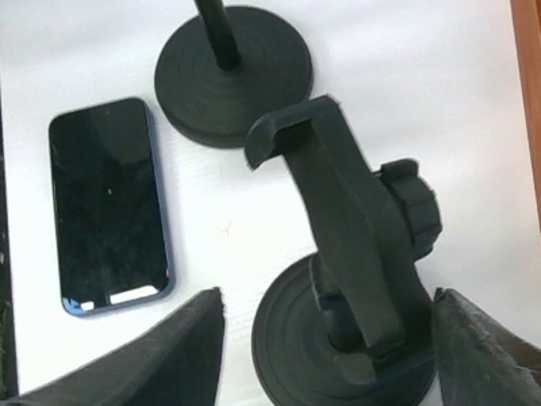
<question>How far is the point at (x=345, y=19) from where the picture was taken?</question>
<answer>Estimated at 44.1 cm.</answer>
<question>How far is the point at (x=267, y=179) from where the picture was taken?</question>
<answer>Estimated at 39.7 cm.</answer>
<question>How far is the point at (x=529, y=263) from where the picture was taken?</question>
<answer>Estimated at 34.9 cm.</answer>
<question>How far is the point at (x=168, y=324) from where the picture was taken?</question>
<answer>Estimated at 11.7 cm.</answer>
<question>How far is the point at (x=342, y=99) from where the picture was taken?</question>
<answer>Estimated at 41.4 cm.</answer>
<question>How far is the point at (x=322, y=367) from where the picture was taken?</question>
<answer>Estimated at 33.4 cm.</answer>
